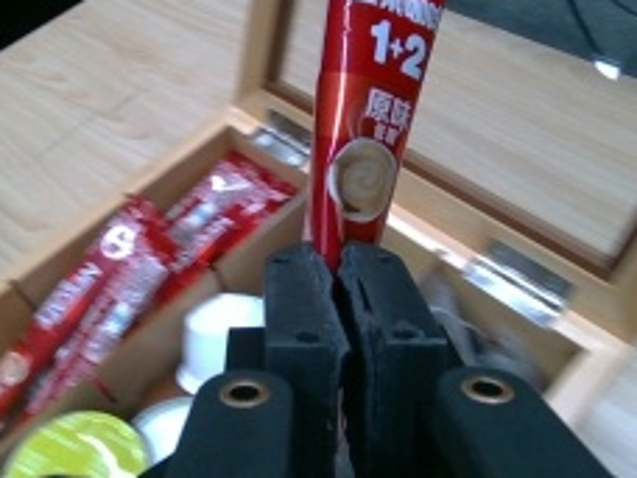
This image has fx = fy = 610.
Between the spot at pixel 406,378 and the red coffee stick at 370,82, the distance is 47mm.
The nearer to the camera, of the red coffee stick at 370,82 and the spot at pixel 406,378, is the spot at pixel 406,378.
Comparing the spot at pixel 473,135 with the spot at pixel 152,43, the object at greater depth is the spot at pixel 152,43.
The camera sees the spot at pixel 311,350 at a depth of 76mm.
